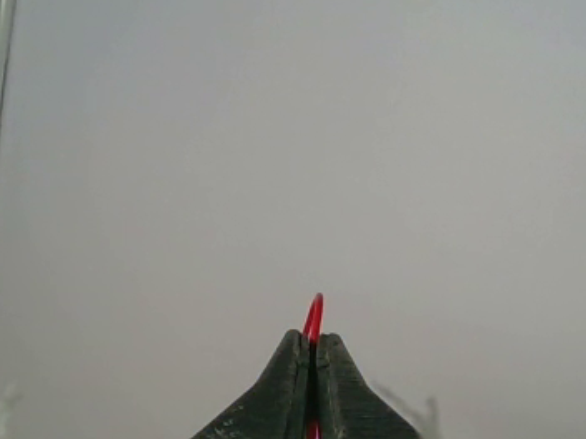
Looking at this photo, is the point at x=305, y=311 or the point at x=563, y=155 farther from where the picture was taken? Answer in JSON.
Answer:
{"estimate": "point at x=305, y=311"}
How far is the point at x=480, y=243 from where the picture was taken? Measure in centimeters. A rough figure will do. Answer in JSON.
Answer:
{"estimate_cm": 56}
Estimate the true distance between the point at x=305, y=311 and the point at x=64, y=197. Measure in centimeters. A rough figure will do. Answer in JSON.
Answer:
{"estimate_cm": 37}
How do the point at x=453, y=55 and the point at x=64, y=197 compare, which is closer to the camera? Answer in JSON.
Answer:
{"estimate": "point at x=453, y=55"}
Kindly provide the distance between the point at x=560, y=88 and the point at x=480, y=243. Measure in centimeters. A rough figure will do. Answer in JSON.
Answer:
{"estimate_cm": 14}
